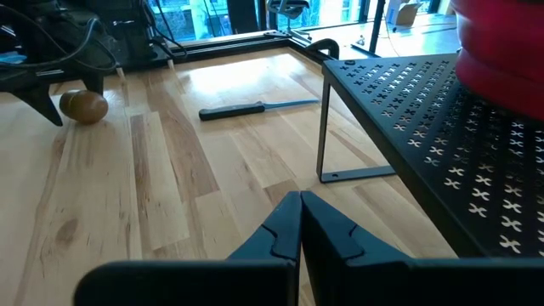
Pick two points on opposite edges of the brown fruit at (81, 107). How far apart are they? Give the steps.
Physical span ≈ 5.0 cm
Opposite edges: (76, 120), (90, 91)
Span in the image = √((90 − 76)² + (120 − 91)²) = 32 px
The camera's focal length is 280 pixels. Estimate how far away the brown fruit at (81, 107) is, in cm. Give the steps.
Distance = focal length × physical span / span in the image = 280 × 5.0 / 32 = 43.8 cm
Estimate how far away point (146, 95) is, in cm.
51.9
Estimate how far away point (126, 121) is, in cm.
44.1
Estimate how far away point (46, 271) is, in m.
0.237
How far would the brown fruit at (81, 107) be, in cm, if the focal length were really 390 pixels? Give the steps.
Distance = focal length × physical span / span in the image = 390 × 5.0 / 32 = 60.9 cm
